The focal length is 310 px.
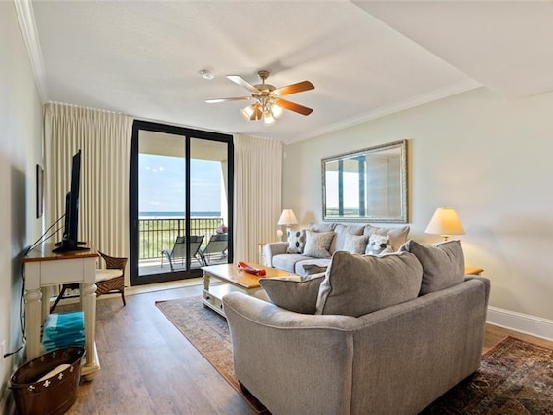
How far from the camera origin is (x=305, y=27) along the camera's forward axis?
2.34 m

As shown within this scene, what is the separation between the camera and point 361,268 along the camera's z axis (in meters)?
1.46

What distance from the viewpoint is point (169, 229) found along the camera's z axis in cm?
529

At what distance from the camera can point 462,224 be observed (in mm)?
3403

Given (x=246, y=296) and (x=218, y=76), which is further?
(x=218, y=76)

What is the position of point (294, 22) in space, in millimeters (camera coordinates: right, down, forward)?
(137, -1382, 2286)

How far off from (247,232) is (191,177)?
4.67ft

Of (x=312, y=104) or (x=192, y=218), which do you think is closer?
(x=312, y=104)

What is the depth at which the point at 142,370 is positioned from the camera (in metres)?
2.25

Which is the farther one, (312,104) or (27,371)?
(312,104)

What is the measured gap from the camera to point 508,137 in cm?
305

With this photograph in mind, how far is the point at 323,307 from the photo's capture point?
1472mm

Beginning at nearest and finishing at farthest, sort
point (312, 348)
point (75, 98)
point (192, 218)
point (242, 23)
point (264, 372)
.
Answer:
1. point (312, 348)
2. point (264, 372)
3. point (242, 23)
4. point (75, 98)
5. point (192, 218)

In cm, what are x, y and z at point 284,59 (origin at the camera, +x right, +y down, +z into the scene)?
(8, -136, 282)

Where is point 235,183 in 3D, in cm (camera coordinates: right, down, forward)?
(-76, -44, 565)

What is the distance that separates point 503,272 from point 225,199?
4.32 meters

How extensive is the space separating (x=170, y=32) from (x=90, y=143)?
2.60 m

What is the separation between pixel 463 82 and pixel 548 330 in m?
2.60

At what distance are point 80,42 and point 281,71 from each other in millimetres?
1754

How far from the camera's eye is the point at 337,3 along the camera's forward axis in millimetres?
2081

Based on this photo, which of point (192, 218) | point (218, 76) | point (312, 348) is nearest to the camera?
point (312, 348)

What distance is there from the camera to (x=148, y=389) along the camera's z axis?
6.64 ft

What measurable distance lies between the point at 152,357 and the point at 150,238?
9.93 ft
